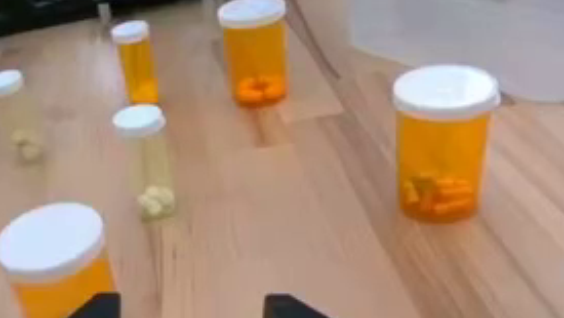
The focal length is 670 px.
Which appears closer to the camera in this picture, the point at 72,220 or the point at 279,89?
the point at 72,220

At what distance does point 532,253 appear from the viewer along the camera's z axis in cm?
32.8

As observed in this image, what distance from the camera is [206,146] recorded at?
1.432 feet

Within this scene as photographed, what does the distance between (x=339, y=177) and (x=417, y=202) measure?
0.185ft

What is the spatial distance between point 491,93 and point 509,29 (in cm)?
13.1

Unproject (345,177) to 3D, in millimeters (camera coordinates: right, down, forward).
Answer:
(34, 11, 393)

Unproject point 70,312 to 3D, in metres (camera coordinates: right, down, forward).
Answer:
(-0.082, 0.060, 0.249)

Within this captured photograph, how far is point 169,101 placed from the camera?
49.9 centimetres

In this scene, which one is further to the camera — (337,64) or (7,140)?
(337,64)

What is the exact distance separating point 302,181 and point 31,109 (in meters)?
0.188

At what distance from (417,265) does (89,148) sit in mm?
239

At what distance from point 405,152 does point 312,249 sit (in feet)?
0.210

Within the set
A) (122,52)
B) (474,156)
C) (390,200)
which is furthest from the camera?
(122,52)

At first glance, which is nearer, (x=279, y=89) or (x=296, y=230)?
(x=296, y=230)

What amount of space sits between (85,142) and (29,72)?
171mm

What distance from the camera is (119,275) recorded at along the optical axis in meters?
0.331

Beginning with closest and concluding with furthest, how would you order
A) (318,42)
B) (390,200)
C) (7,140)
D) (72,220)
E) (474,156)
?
(72,220) < (474,156) < (390,200) < (7,140) < (318,42)

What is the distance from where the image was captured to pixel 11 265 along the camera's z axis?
0.784 ft

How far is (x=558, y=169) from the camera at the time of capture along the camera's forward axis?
0.384 meters

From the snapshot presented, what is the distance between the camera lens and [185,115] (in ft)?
1.564

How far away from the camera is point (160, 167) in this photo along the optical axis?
35.9cm

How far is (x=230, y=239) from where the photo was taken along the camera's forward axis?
0.352 meters

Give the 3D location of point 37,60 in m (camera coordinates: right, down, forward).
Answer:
(-0.230, -0.094, 0.607)
